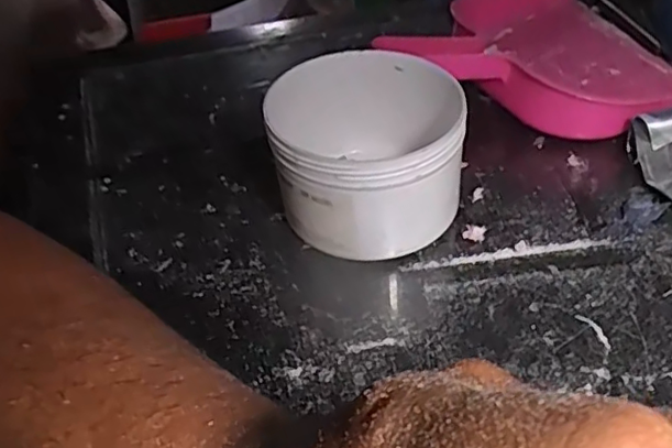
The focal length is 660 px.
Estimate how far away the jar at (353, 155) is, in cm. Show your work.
Opposite edges: (365, 49), (365, 261)
Real span ≈ 10.3 cm
Span in the image = 261 - 49 = 212 px
Depth = focal length × real span / span in the image = 660 × 10.3 / 212 = 32.1 cm
